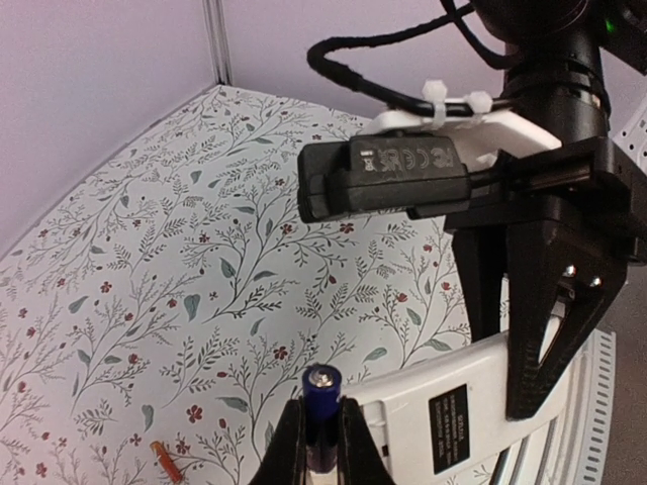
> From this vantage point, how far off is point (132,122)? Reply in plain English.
About 23.3 inches.
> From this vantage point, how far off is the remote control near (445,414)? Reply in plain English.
About 4.3 inches.
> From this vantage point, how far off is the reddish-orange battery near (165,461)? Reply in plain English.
About 9.6 inches.
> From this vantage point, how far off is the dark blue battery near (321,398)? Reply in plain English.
About 3.1 inches.
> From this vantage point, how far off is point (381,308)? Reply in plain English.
About 14.2 inches.
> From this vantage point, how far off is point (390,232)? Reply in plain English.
About 16.8 inches.
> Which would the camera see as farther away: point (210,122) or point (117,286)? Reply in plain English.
Point (210,122) is farther.
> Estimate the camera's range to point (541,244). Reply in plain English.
It's 4.0 inches away.
